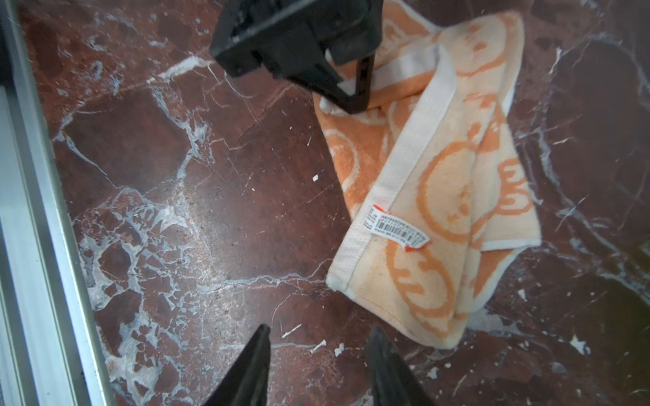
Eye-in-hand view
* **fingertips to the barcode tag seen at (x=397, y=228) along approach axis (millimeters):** 46
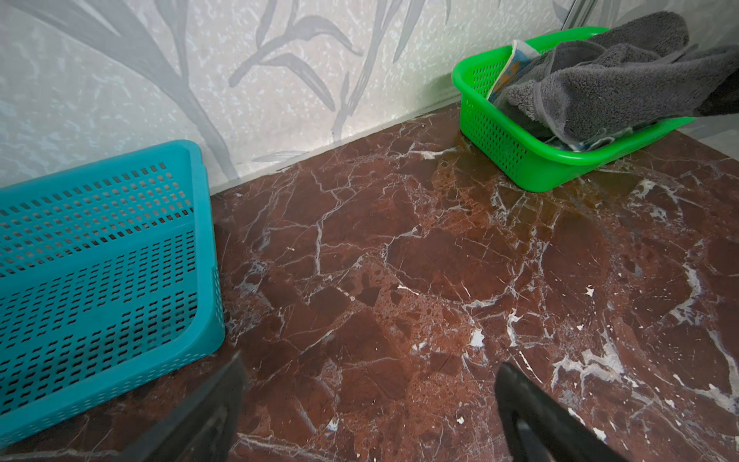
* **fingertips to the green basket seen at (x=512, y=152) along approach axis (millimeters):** 326
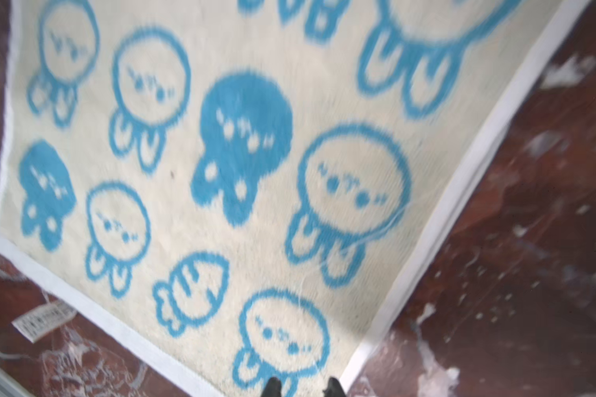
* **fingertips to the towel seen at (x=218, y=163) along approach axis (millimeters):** 76
